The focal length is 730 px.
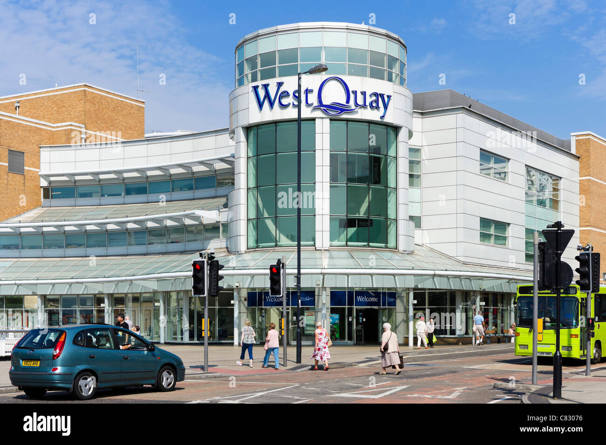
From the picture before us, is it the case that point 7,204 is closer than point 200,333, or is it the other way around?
point 200,333

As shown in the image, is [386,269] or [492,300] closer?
[386,269]

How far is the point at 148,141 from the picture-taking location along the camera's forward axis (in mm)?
52031

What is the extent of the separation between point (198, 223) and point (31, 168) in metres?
15.9

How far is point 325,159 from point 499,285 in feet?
41.2

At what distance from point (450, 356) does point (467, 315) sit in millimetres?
10878

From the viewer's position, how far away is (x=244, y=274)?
119 ft

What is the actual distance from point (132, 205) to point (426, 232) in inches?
815

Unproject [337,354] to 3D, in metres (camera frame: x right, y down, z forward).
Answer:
(1.44, 5.54, 30.78)

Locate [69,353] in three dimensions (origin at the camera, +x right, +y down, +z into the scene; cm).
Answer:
(-458, 258, 1442)

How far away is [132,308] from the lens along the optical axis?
4325cm

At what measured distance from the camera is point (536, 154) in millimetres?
51688

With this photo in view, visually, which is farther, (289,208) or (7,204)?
(7,204)

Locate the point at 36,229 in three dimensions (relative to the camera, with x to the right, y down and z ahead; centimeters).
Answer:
(-1808, 49, 4988)

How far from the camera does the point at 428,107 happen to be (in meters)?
48.8

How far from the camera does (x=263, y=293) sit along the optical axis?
37156 millimetres

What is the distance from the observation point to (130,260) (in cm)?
4656

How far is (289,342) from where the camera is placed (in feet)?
120

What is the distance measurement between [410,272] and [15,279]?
24.6 metres

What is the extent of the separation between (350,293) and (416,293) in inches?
176

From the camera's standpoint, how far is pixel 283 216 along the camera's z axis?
3856cm
